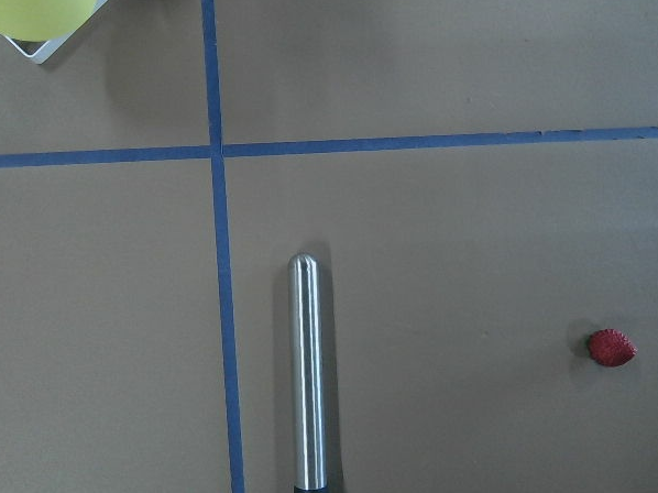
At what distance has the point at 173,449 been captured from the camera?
387 millimetres

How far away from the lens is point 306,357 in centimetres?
38.5

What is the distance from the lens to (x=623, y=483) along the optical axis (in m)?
0.428

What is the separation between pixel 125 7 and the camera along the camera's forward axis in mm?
389

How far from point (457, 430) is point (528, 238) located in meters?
0.167

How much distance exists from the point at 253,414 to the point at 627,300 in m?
0.322

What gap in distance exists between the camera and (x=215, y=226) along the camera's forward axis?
39.4 centimetres

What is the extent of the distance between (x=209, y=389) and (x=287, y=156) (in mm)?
189

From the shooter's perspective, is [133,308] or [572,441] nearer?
[133,308]

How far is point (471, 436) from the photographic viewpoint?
0.414 meters

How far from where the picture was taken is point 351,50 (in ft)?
1.340

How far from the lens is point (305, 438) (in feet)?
1.254

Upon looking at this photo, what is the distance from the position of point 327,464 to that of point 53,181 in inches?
11.86

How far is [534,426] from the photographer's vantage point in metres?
0.420

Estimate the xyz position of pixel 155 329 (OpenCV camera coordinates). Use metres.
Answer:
(-0.132, 0.063, 0.388)

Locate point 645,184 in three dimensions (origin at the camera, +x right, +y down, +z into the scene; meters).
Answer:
(0.268, -0.053, 0.435)

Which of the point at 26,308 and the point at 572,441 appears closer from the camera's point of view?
the point at 26,308

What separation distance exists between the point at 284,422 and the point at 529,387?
20.1cm

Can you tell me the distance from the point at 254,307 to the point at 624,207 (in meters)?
0.319

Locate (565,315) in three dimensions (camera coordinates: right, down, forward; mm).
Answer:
(195, 57, 425)

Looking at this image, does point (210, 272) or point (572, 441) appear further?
point (572, 441)
